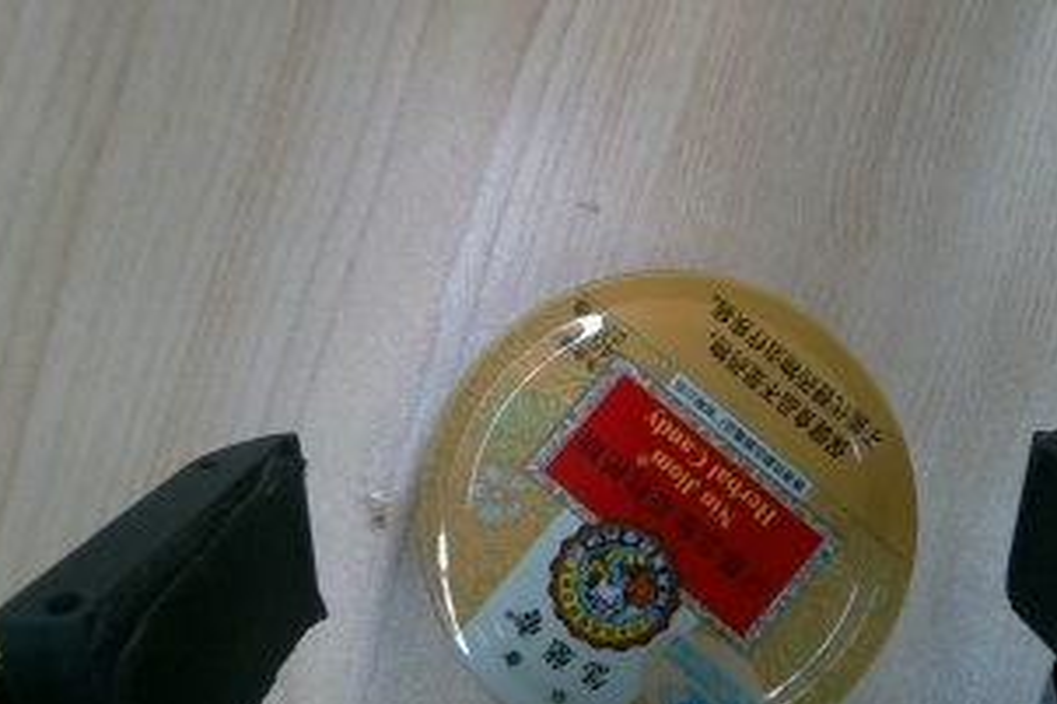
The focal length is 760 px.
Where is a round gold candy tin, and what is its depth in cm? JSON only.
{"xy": [670, 485], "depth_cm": 10.4}
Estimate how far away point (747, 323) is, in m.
0.104
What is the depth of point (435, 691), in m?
0.130
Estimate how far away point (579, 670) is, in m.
0.104
